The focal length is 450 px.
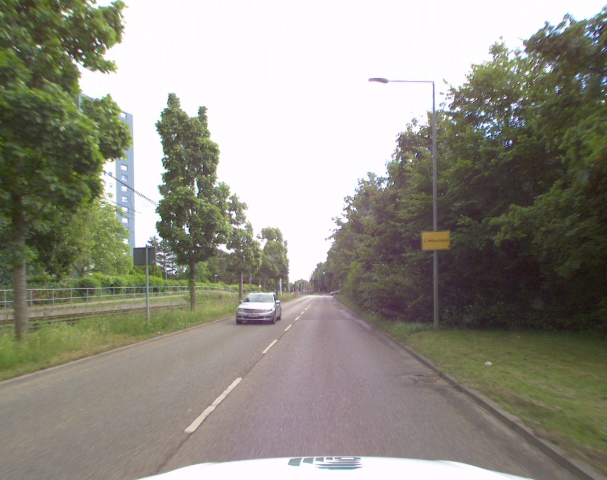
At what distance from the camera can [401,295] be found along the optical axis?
1620cm

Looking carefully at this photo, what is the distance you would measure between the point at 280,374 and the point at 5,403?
4.11 m

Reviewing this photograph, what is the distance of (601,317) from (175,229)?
17.2 metres

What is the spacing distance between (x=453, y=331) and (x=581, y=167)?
5.96 m

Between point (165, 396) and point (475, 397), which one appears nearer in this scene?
point (475, 397)

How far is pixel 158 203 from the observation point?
2207cm

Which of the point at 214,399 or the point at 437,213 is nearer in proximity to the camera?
the point at 214,399

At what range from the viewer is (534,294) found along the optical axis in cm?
1410

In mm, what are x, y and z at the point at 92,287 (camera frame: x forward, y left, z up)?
(37170, 17336, -3995)

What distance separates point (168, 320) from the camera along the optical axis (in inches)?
644

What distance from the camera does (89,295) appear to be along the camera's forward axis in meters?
37.1

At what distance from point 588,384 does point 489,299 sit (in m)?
9.14

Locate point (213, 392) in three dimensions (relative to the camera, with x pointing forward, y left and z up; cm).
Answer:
(654, 134, -227)

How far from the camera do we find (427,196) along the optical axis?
690 inches

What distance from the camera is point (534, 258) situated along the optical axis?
12.7 metres

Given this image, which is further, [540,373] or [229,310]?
[229,310]

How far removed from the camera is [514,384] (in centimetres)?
586

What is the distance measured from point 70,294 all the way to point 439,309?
99.9 feet

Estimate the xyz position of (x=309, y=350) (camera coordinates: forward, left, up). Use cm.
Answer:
(1090, -17, -274)

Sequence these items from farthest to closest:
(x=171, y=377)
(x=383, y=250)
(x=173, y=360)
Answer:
(x=383, y=250) → (x=173, y=360) → (x=171, y=377)

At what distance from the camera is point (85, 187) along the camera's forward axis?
10033 millimetres

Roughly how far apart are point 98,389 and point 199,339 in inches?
274

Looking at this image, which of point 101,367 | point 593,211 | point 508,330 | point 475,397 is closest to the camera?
point 475,397
